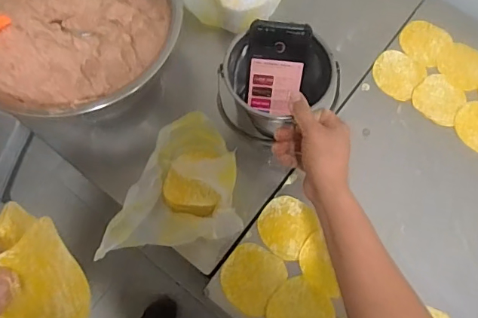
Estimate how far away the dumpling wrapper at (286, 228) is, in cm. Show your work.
Edge pixels: (301, 201), (271, 252)
True span ≈ 7.9 cm
Apparent span = √((301 - 271)² + (252 - 201)²) = 59 px
Focal length ≈ 440 px
Depth = focal length × true span / apparent span = 440 × 7.9 / 59 = 58.9 cm
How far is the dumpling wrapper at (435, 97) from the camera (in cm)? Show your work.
Edge pixels: (414, 90), (454, 124)
True span ≈ 8.1 cm
Apparent span = √((454 - 414)² + (124 - 90)²) = 52 px
Depth = focal length × true span / apparent span = 440 × 8.1 / 52 = 68.5 cm
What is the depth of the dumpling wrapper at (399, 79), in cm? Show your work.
Edge pixels: (376, 59), (418, 85)
True span ≈ 7.7 cm
Apparent span = √((418 - 376)² + (85 - 59)²) = 49 px
Depth = focal length × true span / apparent span = 440 × 7.7 / 49 = 69.1 cm
